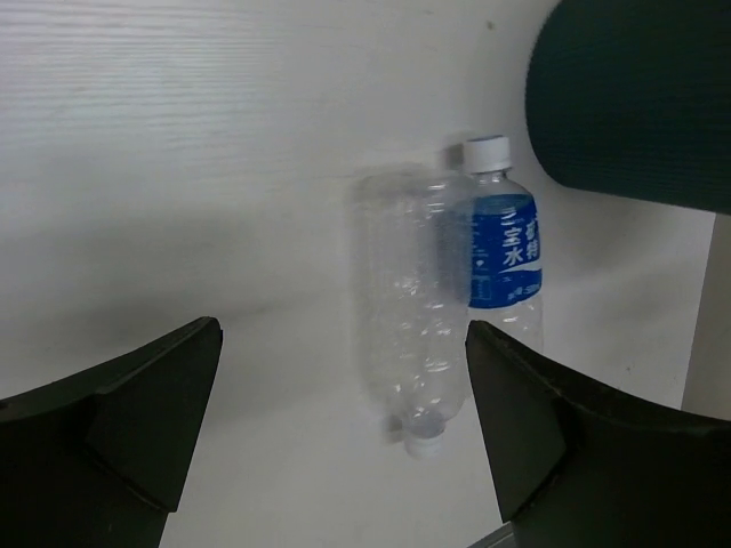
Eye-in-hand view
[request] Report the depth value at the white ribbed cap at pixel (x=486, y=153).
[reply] 29.2 cm.
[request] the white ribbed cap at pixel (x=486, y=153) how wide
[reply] 3.0 cm.
